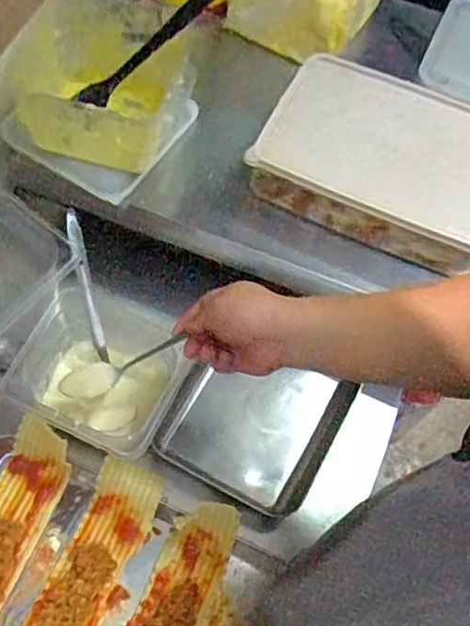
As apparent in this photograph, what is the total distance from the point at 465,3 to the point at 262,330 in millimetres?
620

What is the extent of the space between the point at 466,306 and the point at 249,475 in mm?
326

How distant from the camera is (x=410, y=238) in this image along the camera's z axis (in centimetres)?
71.2

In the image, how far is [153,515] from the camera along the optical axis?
0.639 metres

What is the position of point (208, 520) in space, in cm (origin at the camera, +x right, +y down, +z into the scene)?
(-2.8, 22.9, 62.6)

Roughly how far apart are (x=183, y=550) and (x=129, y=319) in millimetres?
271

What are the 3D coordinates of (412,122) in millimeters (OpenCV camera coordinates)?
(196, -203, 764)

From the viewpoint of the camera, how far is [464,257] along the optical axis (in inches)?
27.89

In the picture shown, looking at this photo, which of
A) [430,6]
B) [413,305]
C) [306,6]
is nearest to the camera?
[413,305]

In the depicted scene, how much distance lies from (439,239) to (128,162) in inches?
13.79

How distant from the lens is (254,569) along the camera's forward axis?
638mm

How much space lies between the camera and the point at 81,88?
0.795m

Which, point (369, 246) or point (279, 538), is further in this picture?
point (369, 246)

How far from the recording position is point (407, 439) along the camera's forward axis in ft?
5.004

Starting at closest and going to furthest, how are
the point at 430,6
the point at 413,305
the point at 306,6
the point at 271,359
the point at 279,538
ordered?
the point at 413,305 < the point at 271,359 < the point at 279,538 < the point at 306,6 < the point at 430,6

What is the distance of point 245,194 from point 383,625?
575 millimetres

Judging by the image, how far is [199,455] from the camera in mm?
702

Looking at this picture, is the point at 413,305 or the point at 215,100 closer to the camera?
the point at 413,305

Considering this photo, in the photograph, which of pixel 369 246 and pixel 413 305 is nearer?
pixel 413 305

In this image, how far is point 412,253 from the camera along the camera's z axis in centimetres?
73.0

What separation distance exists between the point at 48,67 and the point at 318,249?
387 mm

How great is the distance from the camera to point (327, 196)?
70.8 cm

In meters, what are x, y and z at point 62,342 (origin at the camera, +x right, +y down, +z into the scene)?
(-0.216, 0.039, 0.737)
